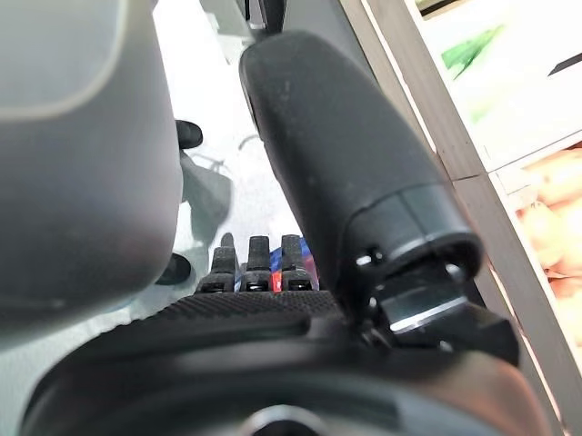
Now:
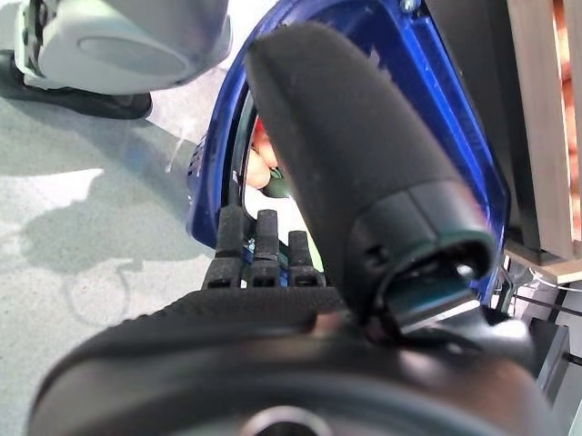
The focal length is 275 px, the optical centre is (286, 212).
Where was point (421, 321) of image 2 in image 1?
moved
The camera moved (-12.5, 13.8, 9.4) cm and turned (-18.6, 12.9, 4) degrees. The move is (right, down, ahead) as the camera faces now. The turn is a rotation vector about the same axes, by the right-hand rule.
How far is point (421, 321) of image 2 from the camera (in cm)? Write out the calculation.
Match in image 1: it moved, so can't triangulate
Depth by eye ~ 5.8 cm
